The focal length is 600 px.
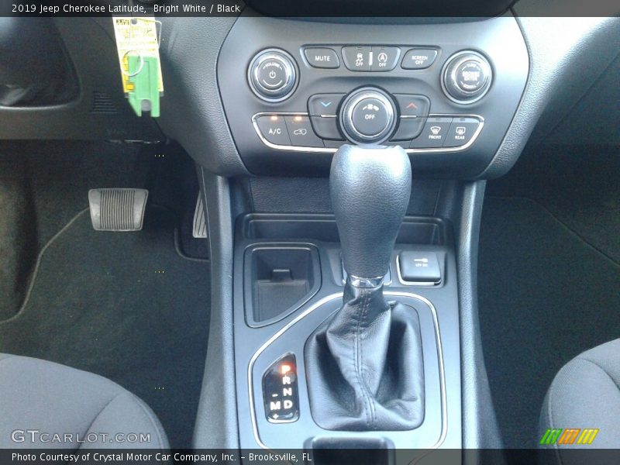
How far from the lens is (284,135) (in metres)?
0.87

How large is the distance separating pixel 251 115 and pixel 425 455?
0.53 meters

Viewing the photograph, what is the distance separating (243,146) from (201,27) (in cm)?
18

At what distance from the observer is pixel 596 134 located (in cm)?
140

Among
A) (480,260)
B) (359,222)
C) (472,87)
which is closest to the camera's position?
(359,222)

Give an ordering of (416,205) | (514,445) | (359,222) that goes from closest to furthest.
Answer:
(359,222), (416,205), (514,445)

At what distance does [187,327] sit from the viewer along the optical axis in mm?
1479

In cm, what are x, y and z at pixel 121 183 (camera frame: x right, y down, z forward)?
(-55, -14, 173)

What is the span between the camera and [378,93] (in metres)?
0.84

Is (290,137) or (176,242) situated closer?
(290,137)

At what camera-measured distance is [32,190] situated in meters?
1.70

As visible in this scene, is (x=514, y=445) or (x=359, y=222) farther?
(x=514, y=445)

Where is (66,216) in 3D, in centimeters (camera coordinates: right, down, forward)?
(-69, -5, 169)

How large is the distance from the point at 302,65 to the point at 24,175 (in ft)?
3.88

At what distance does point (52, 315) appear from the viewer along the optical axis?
152 centimetres

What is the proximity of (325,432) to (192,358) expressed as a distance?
691 mm

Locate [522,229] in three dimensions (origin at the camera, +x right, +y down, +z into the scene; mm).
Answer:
(610, -10, 1712)

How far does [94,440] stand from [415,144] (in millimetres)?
621

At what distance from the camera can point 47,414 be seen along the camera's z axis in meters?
0.85

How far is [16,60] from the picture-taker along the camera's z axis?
43.6 inches

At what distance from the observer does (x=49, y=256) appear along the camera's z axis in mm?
1632

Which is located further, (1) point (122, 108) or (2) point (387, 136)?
(1) point (122, 108)

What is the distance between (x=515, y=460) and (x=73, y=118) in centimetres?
120
